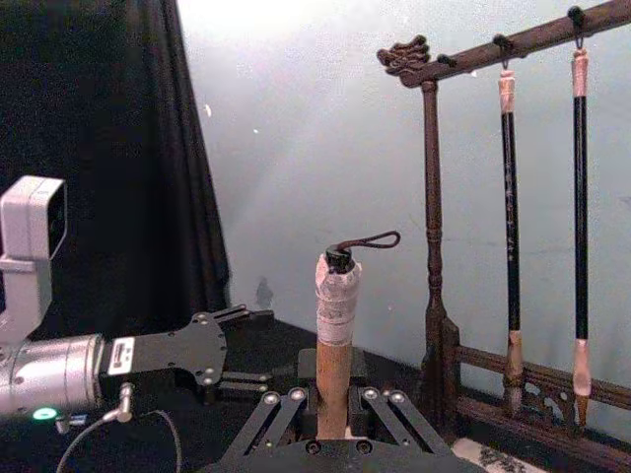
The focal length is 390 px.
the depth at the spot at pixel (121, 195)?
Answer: 830mm
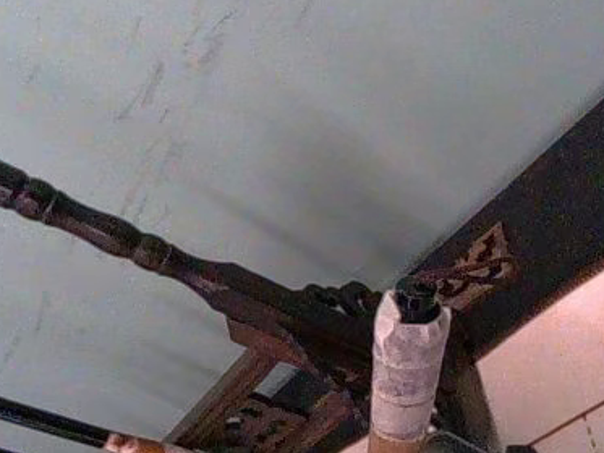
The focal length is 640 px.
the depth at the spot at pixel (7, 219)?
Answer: 367mm
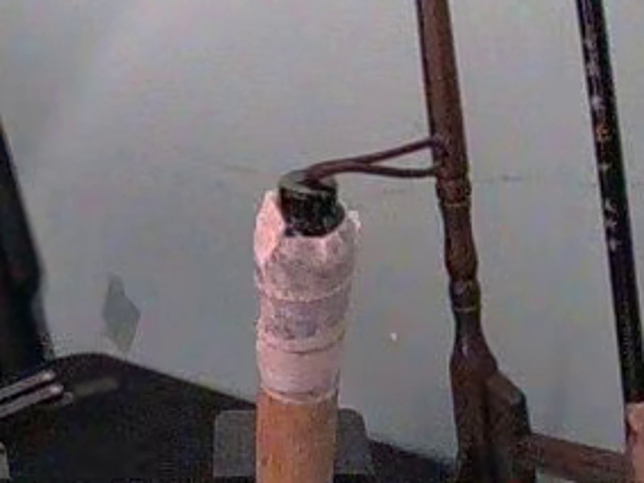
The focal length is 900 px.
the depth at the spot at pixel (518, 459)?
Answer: 356mm
